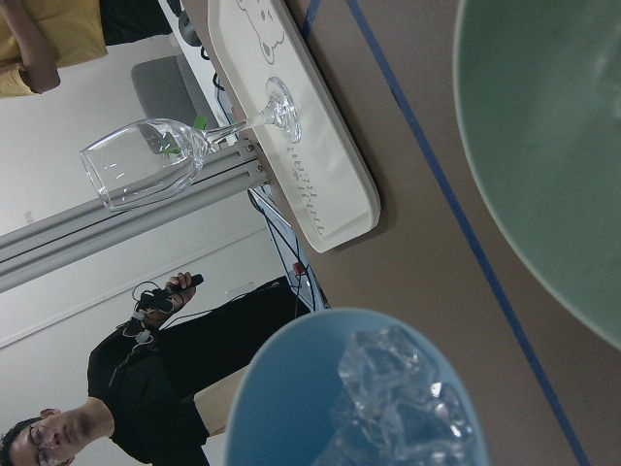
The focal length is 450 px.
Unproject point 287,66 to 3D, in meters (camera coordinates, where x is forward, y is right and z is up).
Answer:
(0.408, -0.021, 0.153)

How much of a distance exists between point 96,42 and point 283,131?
125.4 cm

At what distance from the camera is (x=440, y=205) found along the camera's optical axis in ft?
0.945

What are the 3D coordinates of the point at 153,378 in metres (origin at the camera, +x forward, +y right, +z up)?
(1.122, -0.391, -0.354)

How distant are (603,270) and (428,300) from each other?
20.6 centimetres

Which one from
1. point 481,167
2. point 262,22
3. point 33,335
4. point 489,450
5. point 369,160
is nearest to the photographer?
point 481,167

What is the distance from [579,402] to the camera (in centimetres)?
24.7

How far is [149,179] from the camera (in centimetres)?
40.5

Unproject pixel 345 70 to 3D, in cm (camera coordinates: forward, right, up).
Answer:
(32.1, 2.5, 11.8)

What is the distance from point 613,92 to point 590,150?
21 millimetres

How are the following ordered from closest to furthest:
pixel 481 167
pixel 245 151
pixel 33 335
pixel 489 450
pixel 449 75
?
pixel 481 167
pixel 449 75
pixel 489 450
pixel 245 151
pixel 33 335

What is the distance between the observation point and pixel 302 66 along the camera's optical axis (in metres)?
0.348

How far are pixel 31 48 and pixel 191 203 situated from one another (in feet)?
3.534

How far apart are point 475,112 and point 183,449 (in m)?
1.180

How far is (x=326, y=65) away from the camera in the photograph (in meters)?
0.346

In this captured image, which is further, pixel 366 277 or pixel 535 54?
pixel 366 277

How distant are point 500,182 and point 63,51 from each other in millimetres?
1584

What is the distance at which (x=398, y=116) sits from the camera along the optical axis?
0.287 m

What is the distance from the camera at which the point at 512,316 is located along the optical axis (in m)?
0.269

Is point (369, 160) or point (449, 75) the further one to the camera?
point (369, 160)

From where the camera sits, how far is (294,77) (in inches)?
15.91

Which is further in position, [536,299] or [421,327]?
[421,327]

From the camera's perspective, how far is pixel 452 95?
0.233m
